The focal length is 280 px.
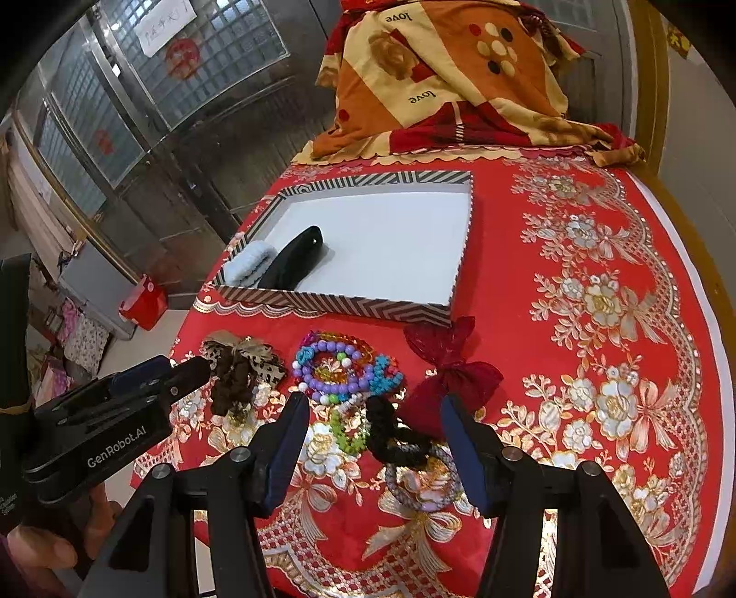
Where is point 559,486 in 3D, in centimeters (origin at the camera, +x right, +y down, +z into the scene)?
(5.7, 4.8, 6.1)

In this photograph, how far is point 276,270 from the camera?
33.0 cm

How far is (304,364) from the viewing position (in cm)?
27.0

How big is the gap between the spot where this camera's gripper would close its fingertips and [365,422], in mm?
114

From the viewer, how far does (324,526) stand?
0.635 feet

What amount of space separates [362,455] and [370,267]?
0.206 metres

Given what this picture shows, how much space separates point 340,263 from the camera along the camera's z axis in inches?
13.66

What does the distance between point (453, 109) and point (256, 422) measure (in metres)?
0.638

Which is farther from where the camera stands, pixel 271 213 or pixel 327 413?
pixel 271 213

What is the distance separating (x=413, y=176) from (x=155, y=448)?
533 millimetres

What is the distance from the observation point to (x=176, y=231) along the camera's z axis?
4.101 feet

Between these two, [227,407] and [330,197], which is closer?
[227,407]

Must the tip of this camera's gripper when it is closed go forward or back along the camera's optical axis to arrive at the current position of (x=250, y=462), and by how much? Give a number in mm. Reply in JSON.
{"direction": "back", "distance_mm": 56}

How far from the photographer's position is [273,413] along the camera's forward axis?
0.870 feet

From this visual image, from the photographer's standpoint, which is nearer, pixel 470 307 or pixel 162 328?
pixel 470 307

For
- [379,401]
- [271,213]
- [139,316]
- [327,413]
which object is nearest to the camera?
[379,401]

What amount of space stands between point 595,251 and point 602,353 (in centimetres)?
13.7

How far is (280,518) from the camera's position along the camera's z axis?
20.5 cm

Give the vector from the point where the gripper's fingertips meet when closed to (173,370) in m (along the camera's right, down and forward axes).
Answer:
(-0.119, -0.011, 0.009)

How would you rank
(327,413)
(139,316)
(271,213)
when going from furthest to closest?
1. (139,316)
2. (271,213)
3. (327,413)

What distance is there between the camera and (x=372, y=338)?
27.9 cm

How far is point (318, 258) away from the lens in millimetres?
365

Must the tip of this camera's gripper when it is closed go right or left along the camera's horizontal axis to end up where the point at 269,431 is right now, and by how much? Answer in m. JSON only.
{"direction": "left", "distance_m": 0.037}

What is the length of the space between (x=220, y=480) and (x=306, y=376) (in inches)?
8.06

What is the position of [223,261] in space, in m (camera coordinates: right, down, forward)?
(-0.252, -0.111, 0.428)

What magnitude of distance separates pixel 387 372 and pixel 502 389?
102 mm

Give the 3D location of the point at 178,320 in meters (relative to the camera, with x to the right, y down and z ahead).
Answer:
(-1.497, -0.045, 1.838)
